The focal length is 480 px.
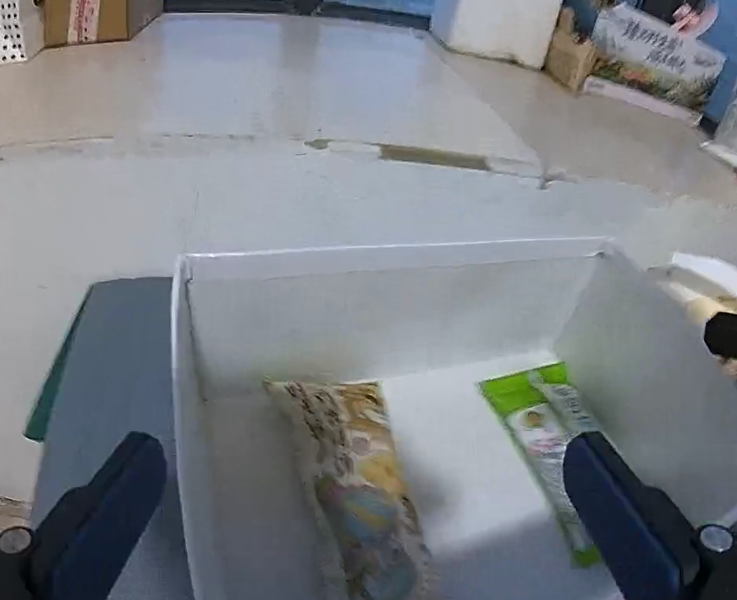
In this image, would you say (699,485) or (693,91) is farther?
(693,91)

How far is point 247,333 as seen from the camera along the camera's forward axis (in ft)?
0.89

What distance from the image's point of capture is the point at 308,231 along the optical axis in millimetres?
374

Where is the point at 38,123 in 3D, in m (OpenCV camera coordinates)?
(-0.268, -0.143, 0.307)

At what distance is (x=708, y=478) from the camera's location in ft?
0.75

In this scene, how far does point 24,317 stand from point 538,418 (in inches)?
18.02

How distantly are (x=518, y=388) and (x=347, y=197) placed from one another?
0.625 ft

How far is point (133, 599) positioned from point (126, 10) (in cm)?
61.8

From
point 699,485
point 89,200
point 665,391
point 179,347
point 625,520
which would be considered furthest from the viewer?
point 89,200

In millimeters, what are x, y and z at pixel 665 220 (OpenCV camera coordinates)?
(303, -80, 421)

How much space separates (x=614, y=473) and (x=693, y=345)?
0.727 ft

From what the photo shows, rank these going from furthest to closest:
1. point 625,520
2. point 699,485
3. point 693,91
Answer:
1. point 693,91
2. point 699,485
3. point 625,520

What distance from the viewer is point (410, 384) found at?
1.108 feet

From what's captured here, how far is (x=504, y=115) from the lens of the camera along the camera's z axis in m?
0.45

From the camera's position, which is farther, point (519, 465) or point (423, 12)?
point (423, 12)

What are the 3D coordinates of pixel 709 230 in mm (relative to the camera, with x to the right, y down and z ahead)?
(385, -77, 442)

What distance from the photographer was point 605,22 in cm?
54.9

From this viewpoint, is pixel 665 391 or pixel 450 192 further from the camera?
pixel 450 192

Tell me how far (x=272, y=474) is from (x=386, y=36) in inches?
24.79

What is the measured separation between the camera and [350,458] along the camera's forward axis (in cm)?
23.8

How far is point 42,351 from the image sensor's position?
0.41 m

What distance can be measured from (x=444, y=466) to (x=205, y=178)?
257mm

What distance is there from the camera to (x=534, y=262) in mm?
302
